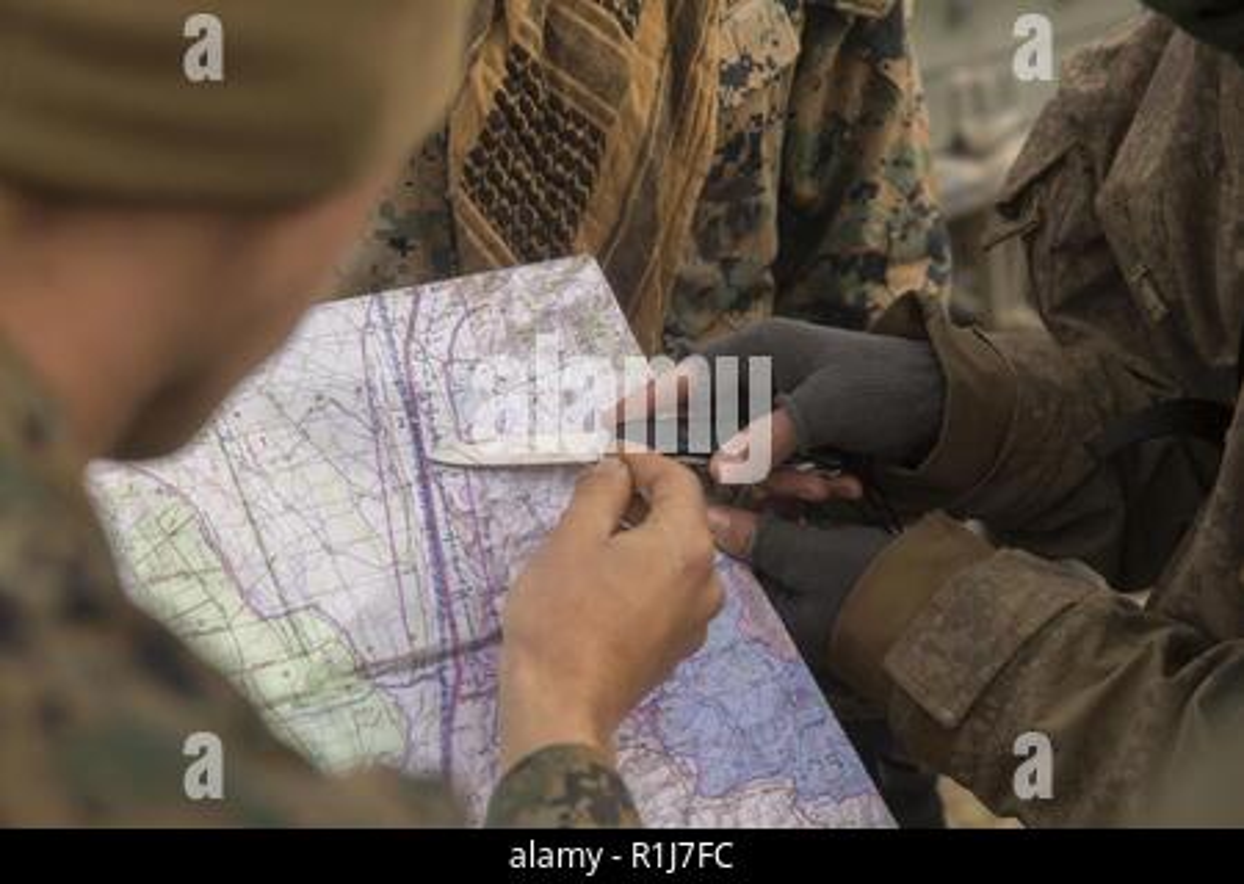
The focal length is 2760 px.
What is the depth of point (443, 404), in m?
1.275
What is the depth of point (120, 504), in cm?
120.7
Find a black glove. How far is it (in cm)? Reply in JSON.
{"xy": [850, 388], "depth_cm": 132.9}
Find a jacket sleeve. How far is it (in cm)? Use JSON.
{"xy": [1046, 448], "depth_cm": 135.6}
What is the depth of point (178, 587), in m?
1.176
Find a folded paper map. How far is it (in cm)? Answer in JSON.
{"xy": [440, 559], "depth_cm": 120.9}
